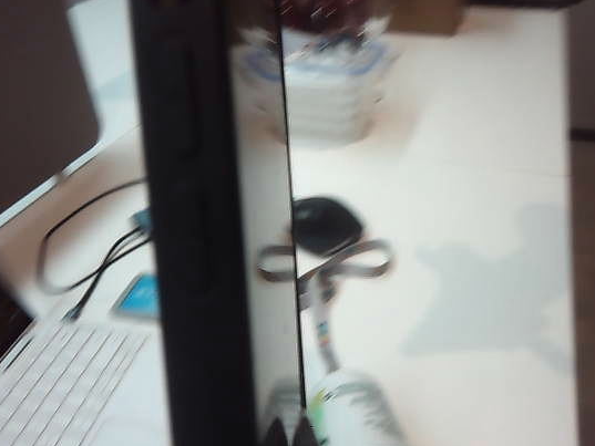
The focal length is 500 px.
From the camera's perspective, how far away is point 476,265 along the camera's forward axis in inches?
22.26

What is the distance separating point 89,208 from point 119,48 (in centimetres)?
70.7

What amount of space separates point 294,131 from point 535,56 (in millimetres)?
595

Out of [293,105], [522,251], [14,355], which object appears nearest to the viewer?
[14,355]

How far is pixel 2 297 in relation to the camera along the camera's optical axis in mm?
512

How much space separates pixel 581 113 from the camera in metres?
2.19

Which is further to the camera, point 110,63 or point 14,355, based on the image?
point 110,63

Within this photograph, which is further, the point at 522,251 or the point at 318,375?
the point at 522,251

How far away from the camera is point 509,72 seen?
100.6 centimetres

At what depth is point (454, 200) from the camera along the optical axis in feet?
2.19

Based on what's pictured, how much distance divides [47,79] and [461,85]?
27.91 inches

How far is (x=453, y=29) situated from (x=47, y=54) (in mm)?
878

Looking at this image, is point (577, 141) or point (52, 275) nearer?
point (52, 275)

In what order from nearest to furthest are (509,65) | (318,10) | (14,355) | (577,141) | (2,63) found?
1. (14,355)
2. (2,63)
3. (318,10)
4. (509,65)
5. (577,141)

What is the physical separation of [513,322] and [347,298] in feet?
0.56

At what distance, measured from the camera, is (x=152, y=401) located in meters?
0.45

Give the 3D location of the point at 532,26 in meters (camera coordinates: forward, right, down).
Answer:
(1.231, 0.576, -0.484)

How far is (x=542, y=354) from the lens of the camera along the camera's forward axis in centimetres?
46.1

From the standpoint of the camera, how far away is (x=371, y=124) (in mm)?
861

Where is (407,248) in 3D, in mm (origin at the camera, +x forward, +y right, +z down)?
(596, 131, 31)

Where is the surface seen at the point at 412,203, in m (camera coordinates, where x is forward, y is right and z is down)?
(0.671, 0.155, -0.027)

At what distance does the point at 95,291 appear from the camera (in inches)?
22.66

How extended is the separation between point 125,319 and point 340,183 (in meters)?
0.34
